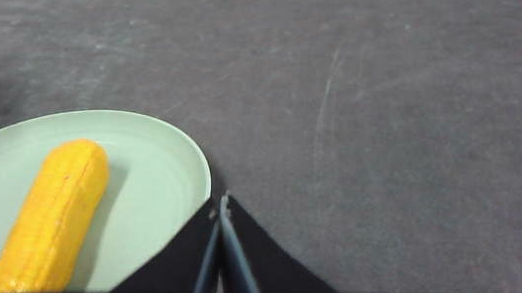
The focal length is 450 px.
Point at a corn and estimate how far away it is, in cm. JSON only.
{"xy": [38, 258], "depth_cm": 22.7}
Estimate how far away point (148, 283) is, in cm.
8.2
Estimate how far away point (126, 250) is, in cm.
27.2
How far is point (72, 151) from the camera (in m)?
0.296
